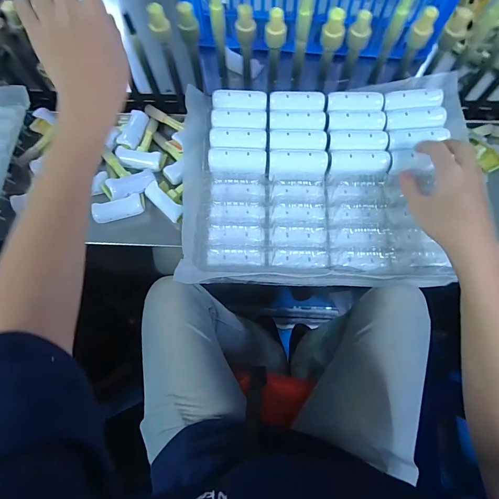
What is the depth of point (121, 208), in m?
0.505
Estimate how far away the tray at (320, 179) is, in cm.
44.7
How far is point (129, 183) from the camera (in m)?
0.506
